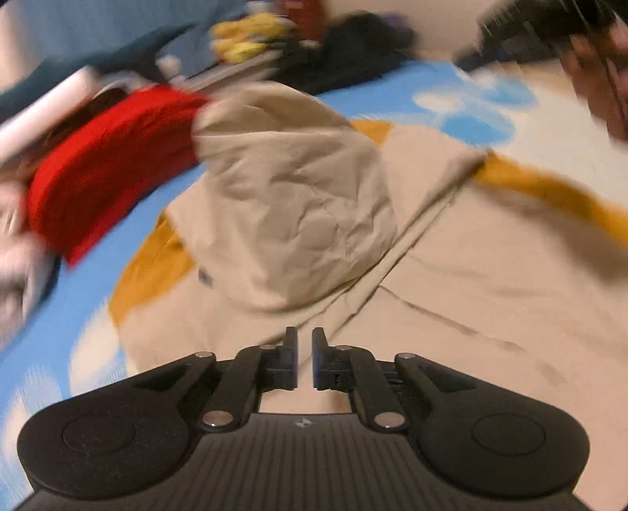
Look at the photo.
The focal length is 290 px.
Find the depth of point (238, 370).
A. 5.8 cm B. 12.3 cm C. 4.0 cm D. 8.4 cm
D.
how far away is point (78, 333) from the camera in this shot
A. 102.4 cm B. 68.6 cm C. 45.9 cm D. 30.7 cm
D.
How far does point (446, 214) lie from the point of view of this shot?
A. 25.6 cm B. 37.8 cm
A.
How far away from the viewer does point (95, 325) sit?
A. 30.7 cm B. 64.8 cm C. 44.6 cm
A.
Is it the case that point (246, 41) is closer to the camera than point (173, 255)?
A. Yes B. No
B.
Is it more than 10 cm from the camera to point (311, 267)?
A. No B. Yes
B.
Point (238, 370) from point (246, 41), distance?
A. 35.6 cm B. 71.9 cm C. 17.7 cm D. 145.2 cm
D.
